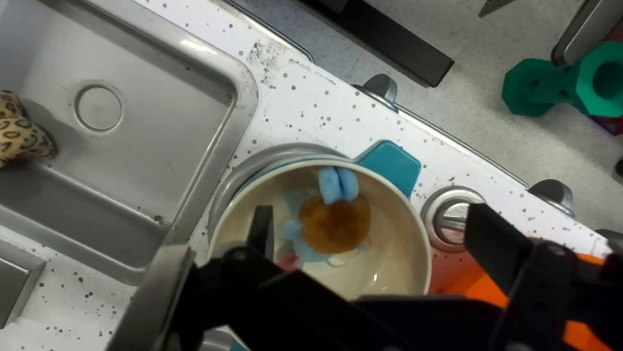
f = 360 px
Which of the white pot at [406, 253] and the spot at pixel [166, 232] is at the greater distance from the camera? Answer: The spot at pixel [166, 232]
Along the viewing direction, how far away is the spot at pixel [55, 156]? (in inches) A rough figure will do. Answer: ~13 inches
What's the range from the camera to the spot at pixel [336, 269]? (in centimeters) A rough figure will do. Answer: ~23 centimeters
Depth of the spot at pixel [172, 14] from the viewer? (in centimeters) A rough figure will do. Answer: ~24 centimeters
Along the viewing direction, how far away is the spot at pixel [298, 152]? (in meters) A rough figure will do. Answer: ~0.25 meters
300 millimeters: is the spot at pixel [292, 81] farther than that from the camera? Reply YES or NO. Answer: NO
